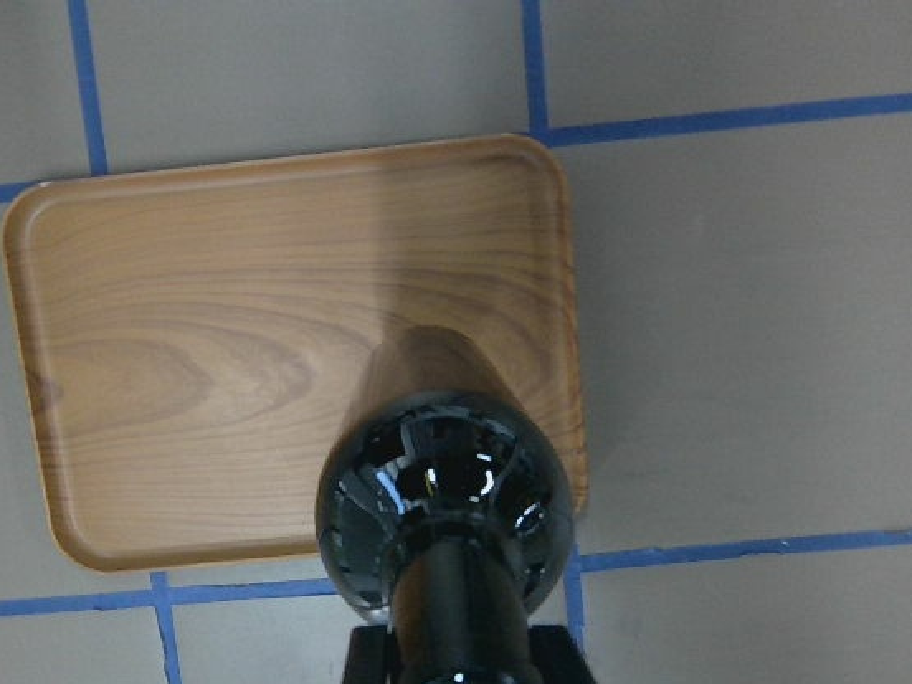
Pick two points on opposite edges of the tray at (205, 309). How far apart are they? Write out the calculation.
Physical size ≈ 31.1 cm
Edge pixels: (27, 384), (573, 326)
Apparent size = √((573 − 27)² + (384 − 326)²) = 549 px
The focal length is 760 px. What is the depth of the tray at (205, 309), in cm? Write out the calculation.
Distance from the camera = focal length × physical size ÷ apparent size = 760 × 31.1 ÷ 549 = 43.1 cm
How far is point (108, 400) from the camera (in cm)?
43.9
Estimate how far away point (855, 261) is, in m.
0.42
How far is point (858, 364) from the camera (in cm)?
42.9
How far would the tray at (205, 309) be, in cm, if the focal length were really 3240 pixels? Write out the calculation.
Distance from the camera = focal length × physical size ÷ apparent size = 3240 × 31.1 ÷ 549 = 183.5 cm
